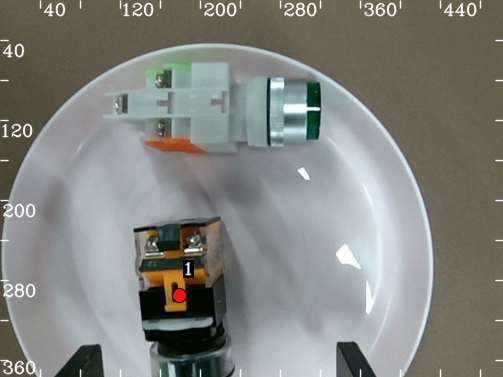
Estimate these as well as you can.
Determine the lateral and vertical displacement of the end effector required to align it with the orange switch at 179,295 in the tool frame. 1.5 cm left / 2.7 cm up
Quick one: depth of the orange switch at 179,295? 15.1 cm
